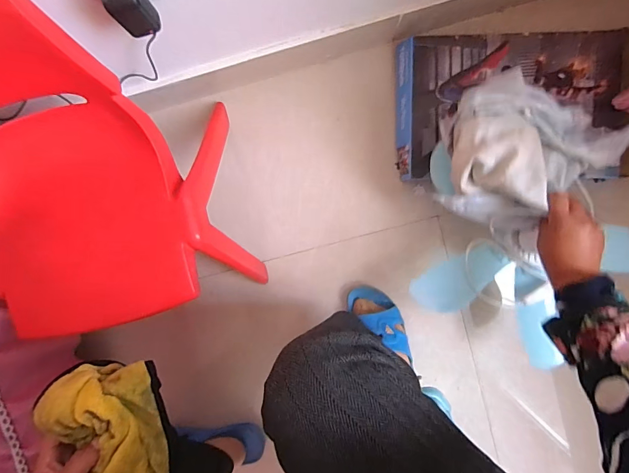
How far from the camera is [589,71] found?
67.1 cm

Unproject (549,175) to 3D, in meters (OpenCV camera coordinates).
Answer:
(0.341, -0.088, 0.554)

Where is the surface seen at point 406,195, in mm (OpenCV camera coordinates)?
(179, -80, 741)

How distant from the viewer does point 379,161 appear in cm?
75.2

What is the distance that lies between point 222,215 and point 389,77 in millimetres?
434

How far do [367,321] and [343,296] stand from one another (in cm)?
7.3

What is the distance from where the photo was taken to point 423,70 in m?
0.685

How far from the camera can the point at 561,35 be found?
2.206ft

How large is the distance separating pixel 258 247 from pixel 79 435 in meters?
0.472

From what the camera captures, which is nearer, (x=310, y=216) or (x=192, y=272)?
(x=192, y=272)

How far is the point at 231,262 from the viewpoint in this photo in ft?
1.871

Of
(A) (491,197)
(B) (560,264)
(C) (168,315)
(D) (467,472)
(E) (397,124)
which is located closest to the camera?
(D) (467,472)

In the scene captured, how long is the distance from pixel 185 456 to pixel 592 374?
0.572 m

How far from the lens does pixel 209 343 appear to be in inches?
34.60

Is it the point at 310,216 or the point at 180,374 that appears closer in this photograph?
the point at 310,216

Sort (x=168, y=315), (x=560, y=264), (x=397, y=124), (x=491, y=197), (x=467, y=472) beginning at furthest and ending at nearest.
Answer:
(x=168, y=315)
(x=397, y=124)
(x=491, y=197)
(x=560, y=264)
(x=467, y=472)

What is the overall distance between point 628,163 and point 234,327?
2.853ft

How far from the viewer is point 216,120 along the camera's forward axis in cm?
68.8

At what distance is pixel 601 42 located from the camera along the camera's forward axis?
0.663 meters

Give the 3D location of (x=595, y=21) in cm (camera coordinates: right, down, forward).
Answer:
(55.1, -42.1, 76.4)

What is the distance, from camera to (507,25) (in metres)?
0.765

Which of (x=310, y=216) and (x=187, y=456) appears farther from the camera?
(x=310, y=216)

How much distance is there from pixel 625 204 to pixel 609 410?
52.4cm
